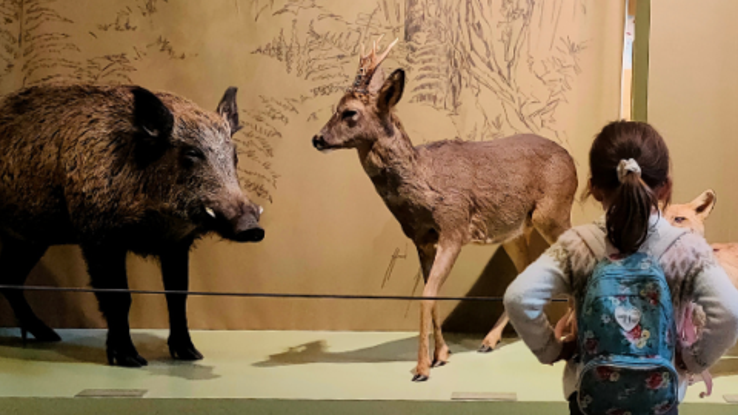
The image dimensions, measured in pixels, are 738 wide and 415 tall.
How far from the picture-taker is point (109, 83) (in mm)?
3281

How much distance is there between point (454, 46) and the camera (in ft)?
10.8

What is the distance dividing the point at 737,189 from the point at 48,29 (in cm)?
237

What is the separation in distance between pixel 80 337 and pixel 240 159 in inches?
32.2

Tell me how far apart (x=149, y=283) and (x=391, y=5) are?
130 cm

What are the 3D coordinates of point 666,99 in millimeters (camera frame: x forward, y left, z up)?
(2898, -943, 347)

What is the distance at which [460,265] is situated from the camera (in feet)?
11.1

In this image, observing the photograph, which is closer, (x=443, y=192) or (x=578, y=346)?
(x=578, y=346)

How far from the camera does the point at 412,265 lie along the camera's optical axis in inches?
132

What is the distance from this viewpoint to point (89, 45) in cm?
341

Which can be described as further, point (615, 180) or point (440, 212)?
point (440, 212)

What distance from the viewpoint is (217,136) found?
286cm

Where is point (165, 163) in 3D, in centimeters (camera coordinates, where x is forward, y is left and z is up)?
(285, 58, 12)

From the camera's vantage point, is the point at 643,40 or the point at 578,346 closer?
the point at 578,346

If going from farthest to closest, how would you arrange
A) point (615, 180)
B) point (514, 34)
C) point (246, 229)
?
point (514, 34), point (246, 229), point (615, 180)

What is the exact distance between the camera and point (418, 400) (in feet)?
8.16

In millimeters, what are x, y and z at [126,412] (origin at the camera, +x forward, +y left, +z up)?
(2569, 639, -552)

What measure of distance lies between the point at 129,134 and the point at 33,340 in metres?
0.87

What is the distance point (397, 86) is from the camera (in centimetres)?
278

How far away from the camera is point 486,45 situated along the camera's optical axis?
3.27m

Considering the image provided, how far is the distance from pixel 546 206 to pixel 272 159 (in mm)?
980

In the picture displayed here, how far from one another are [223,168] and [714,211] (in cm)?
152

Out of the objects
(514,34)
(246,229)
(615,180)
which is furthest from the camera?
(514,34)
